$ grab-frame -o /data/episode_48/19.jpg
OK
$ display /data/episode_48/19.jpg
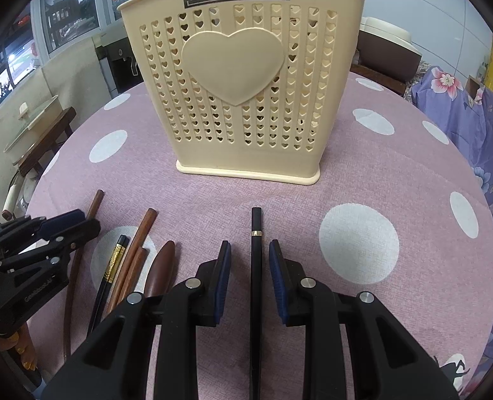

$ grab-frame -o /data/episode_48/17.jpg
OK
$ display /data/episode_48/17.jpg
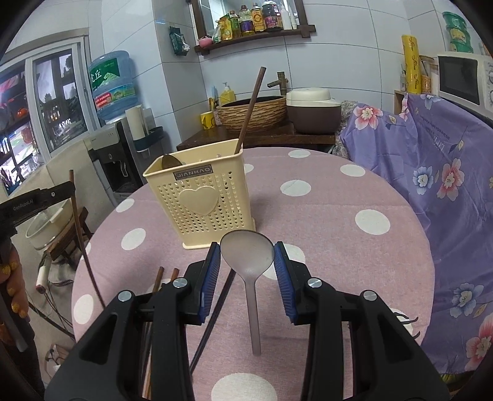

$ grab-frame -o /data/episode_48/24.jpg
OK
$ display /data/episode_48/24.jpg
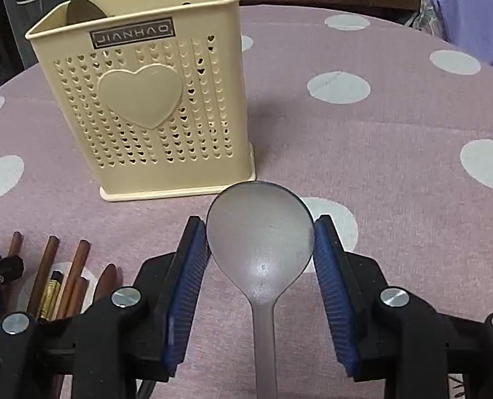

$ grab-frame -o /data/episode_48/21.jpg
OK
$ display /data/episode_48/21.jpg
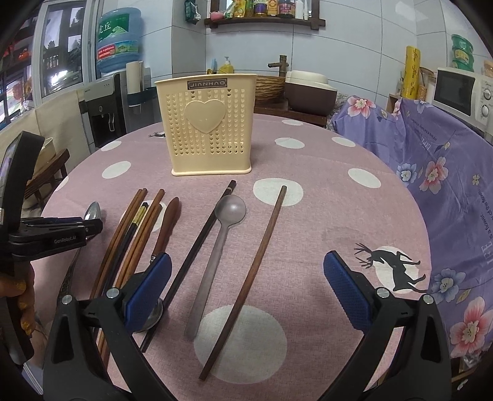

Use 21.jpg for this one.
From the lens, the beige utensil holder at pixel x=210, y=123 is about 24.4 cm away.
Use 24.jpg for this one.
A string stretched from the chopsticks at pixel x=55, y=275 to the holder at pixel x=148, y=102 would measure 14.4 cm.
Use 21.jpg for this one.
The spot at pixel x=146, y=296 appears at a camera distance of 7.1 cm.
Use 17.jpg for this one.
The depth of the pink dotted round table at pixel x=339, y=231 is 28.8 cm.
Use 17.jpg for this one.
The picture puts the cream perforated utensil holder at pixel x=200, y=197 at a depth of 25.3 cm.
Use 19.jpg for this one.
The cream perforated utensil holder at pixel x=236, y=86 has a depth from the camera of 9.9 cm.
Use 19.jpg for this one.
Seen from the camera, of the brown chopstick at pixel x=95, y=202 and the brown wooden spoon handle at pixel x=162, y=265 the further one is the brown chopstick.
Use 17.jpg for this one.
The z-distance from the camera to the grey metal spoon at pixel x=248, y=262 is 12.2 cm.
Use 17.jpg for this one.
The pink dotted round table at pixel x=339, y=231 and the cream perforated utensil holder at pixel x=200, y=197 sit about 22.7 cm from each other.
